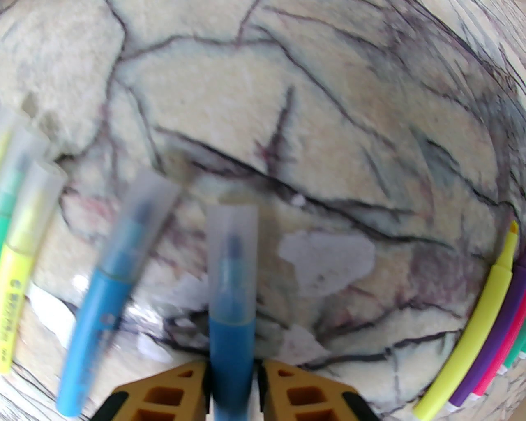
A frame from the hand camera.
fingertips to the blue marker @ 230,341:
1.6 centimeters
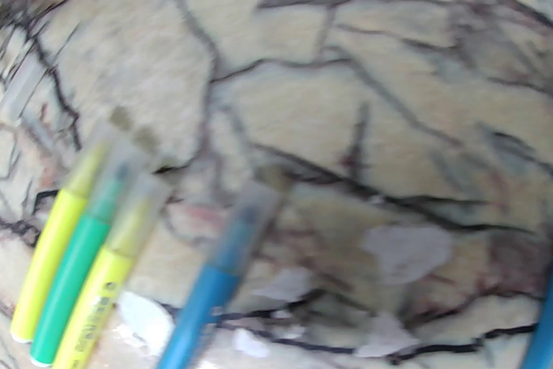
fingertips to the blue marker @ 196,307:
5.2 centimeters
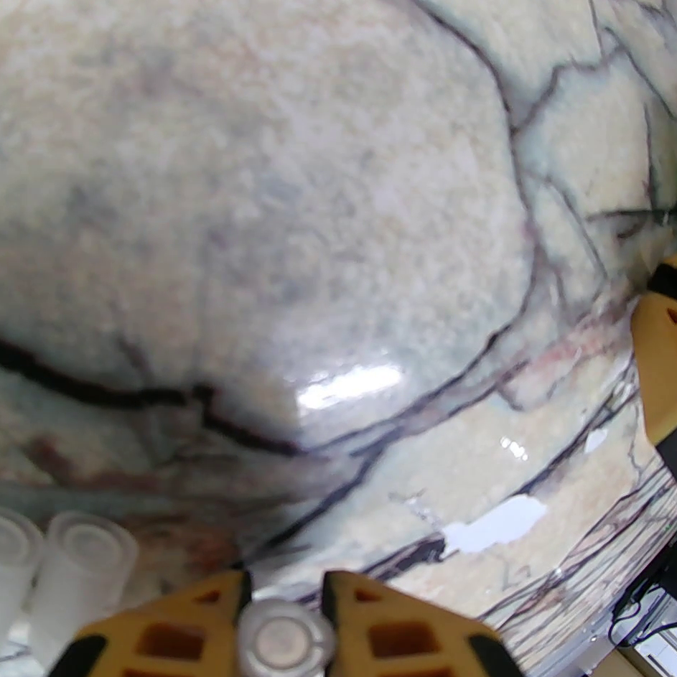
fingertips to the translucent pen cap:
2.9 centimeters
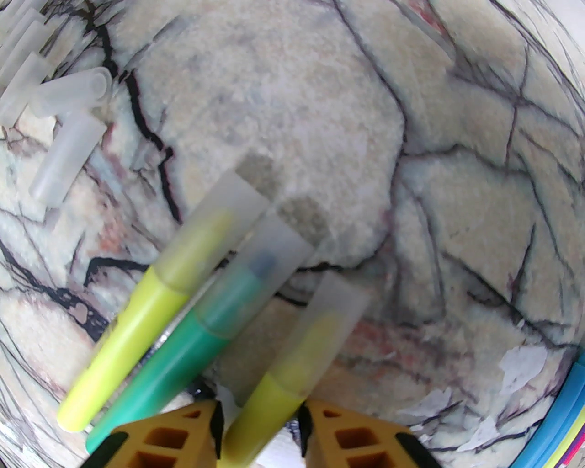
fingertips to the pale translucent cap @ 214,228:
5.4 centimeters
